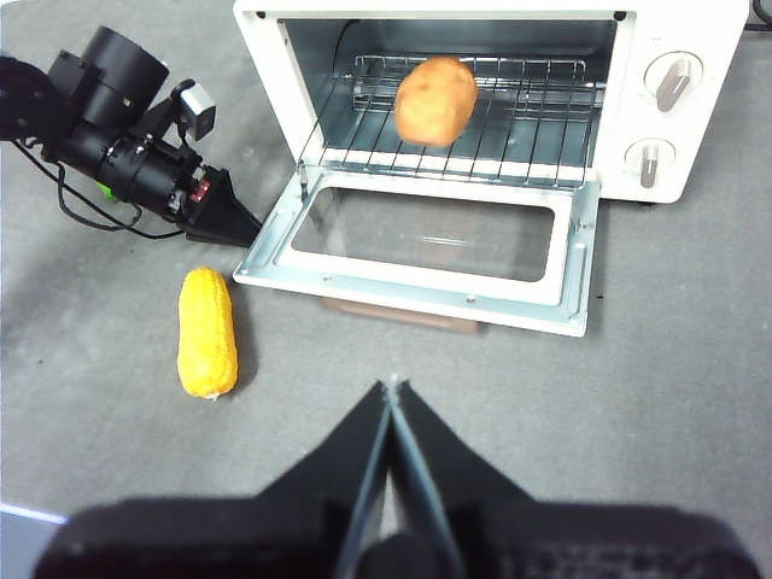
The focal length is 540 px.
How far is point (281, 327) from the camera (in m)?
0.49
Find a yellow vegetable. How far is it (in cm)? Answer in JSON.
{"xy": [208, 361], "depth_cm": 43.3}
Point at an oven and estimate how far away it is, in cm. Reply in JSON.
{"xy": [475, 228], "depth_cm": 52.5}
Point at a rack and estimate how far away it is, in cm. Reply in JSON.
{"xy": [526, 138], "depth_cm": 54.1}
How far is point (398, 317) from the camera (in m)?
0.48
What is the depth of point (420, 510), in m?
0.09
